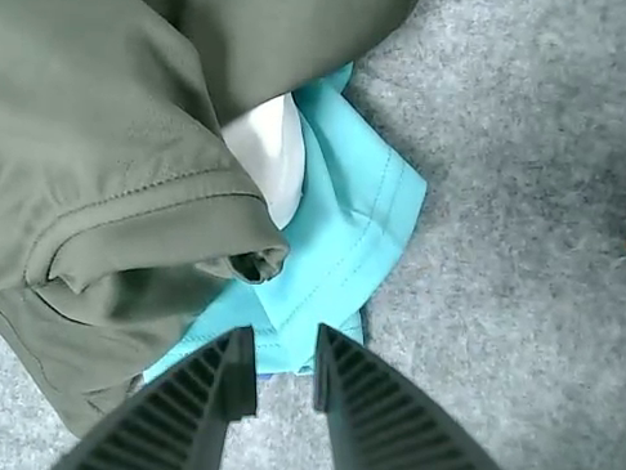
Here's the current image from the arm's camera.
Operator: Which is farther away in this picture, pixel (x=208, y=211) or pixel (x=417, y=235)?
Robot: pixel (x=417, y=235)
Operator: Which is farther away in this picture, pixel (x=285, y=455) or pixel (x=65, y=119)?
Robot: pixel (x=285, y=455)
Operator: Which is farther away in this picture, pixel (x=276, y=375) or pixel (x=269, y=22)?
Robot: pixel (x=276, y=375)
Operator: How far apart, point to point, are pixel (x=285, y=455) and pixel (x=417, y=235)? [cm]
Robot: 11.1
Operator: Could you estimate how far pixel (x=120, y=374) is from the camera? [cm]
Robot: 23.6
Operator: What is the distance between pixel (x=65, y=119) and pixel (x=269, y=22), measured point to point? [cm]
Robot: 7.0
